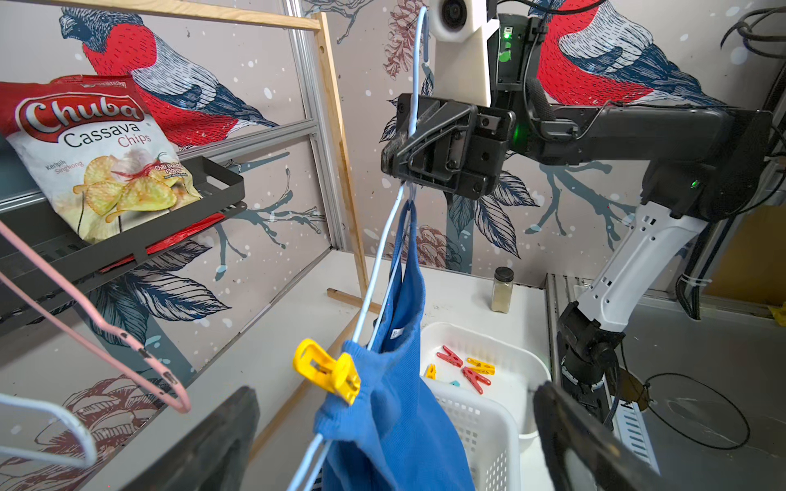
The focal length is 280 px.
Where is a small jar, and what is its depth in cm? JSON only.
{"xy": [503, 273], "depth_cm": 66.7}
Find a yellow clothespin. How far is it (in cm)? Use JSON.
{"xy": [487, 369], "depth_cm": 56.0}
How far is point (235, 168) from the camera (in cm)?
70.4
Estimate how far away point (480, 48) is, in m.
0.201
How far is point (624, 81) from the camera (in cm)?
56.3
